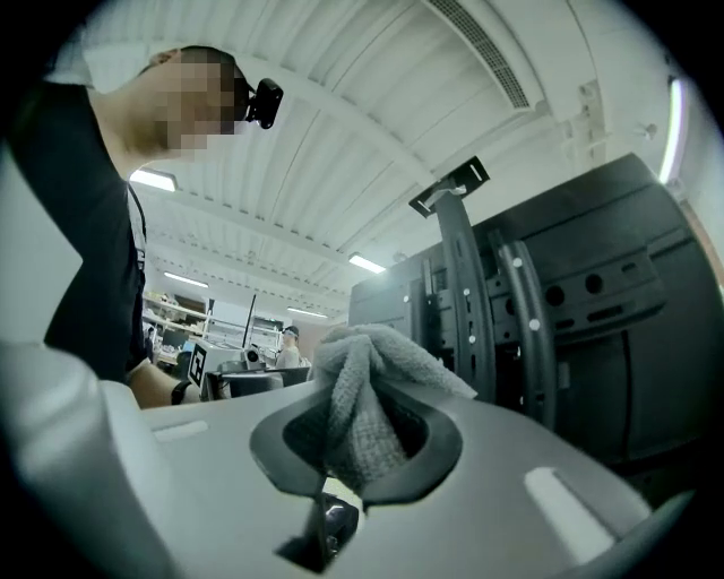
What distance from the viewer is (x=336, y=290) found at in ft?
13.187

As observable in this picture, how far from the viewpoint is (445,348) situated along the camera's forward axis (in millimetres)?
306

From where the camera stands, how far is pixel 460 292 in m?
0.311

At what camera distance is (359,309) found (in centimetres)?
77.4

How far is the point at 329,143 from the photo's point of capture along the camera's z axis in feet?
3.877

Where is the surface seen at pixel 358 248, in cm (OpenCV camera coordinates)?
(-6.6, -59.1, 253.6)

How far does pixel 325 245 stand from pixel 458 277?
2413 mm

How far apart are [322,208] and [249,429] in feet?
6.939

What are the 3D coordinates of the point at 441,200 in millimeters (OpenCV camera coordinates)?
(218, -238, 413)

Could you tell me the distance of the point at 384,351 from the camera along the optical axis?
99 millimetres

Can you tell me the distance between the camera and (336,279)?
351.2cm

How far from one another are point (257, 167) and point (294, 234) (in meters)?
1.032

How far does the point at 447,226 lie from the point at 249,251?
322.6 cm

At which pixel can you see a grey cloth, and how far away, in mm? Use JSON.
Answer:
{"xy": [365, 394], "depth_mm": 82}

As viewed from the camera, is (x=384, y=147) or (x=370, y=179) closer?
(x=384, y=147)

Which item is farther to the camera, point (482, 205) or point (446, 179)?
point (482, 205)

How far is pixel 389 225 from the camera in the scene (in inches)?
80.94

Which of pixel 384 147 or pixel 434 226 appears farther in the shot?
pixel 434 226
